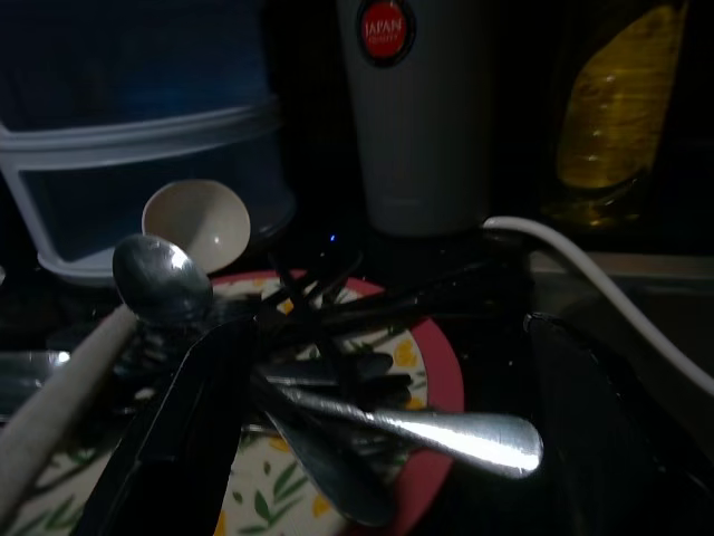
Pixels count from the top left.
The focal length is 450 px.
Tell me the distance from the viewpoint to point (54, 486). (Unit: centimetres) Around 17.3 cm
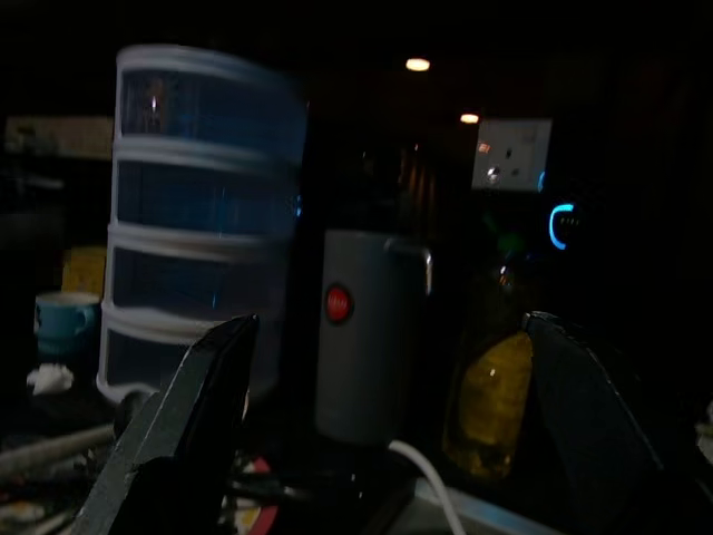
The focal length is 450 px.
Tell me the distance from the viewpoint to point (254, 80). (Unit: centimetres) Around 51.4 cm
